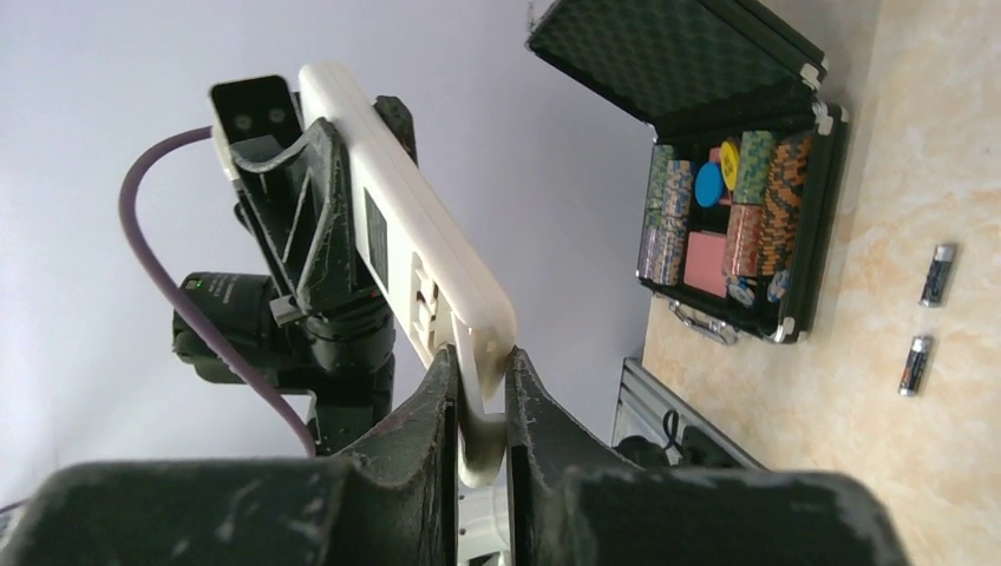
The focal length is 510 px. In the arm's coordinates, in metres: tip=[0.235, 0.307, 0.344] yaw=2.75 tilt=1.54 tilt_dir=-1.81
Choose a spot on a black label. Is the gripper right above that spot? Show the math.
Black label: at (373, 215)
Where the gripper would land: right of the image
Error right in the image ~ 0.004 m
Error up in the image ~ 0.043 m
Image right, in the arm's axes = (cos(yaw), sin(yaw)) = (cos(2.75), sin(2.75)) = (-0.924, 0.382)
Image up, in the arm's axes = (-sin(yaw), cos(yaw)) = (-0.382, -0.924)
Move = error right * image right + error up * image up = 0.004 * (-0.924, 0.382) + 0.043 * (-0.382, -0.924) = (-0.020, -0.038) m
Goal = tip + move = (0.235, 0.307) + (-0.020, -0.038) = (0.215, 0.269) m
Distance to move = sqrt((-0.020)**2 + (-0.038)**2) = 0.043 m
Lined up (within 0.02 m)? 0.043 >= 0.02, so no
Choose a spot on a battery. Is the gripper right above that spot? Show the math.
Battery: at (915, 368)
Where the gripper would land: right of the image
Error right in the image ~ -0.131 m
Error up in the image ~ 0.074 m
Image right, in the arm's axes = (cos(yaw), sin(yaw)) = (cos(2.75), sin(2.75)) = (-0.924, 0.382)
Image up, in the arm's axes = (-sin(yaw), cos(yaw)) = (-0.382, -0.924)
Move = error right * image right + error up * image up = -0.131 * (-0.924, 0.382) + 0.074 * (-0.382, -0.924) = (0.093, -0.118) m
Goal = tip + move = (0.235, 0.307) + (0.093, -0.118) = (0.328, 0.189) m
Distance to move = sqrt(0.093**2 + (-0.118)**2) = 0.150 m
Lined up (within 0.02 m)? 0.150 >= 0.02, so no
